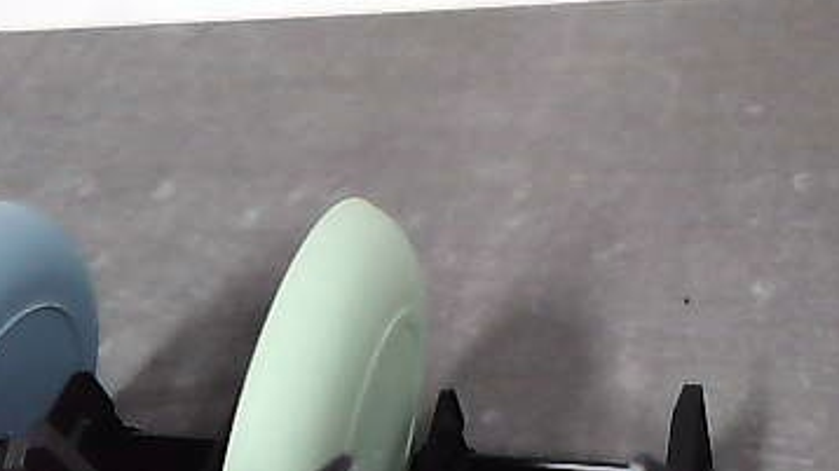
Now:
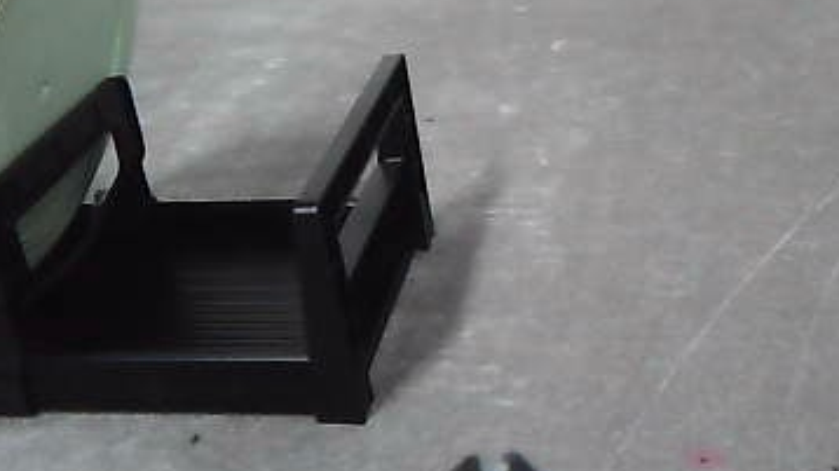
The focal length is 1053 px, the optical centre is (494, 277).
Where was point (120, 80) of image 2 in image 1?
[450, 393]
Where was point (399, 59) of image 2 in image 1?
[699, 392]
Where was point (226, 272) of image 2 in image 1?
out of view
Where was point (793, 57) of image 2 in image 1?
out of view
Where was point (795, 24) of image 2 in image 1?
out of view
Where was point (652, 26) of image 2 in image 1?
out of view
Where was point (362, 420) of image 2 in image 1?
out of view
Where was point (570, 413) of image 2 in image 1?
out of view
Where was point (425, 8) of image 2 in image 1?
[656, 105]
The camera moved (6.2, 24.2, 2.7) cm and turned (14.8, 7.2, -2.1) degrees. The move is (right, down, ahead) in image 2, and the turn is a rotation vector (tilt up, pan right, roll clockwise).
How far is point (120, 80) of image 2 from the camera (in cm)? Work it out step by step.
Same point in image 1: (450, 393)
Lens distortion: small
Without the rotation = (450, 393) rotated by (-14.8, -7.2, 2.1) degrees = (298, 683)
Shift in y = 683 - 80 = 603 px
Pixels from centre = 683 - 277 = 406 px
Depth = (focal length * move down - pixels from centre * move ahead) / shift = (1053 * 24.2 - 406 * 2.7) / 603 = (25482.6 - 1096.2) / 603 = 24386.4 / 603 = 40.4 cm
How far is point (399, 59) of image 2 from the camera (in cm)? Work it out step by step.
Same point in image 1: (699, 392)
Lens distortion: small
Without the rotation = (699, 392) rotated by (-14.8, -7.2, 2.1) degrees = (563, 683)
Shift in y = 683 - 59 = 624 px
Pixels from centre = 683 - 277 = 406 px
Depth = (focal length * move down - pixels from centre * move ahead) / shift = (1053 * 24.2 - 406 * 2.7) / 624 = (25482.6 - 1096.2) / 624 = 24386.4 / 624 = 39.1 cm
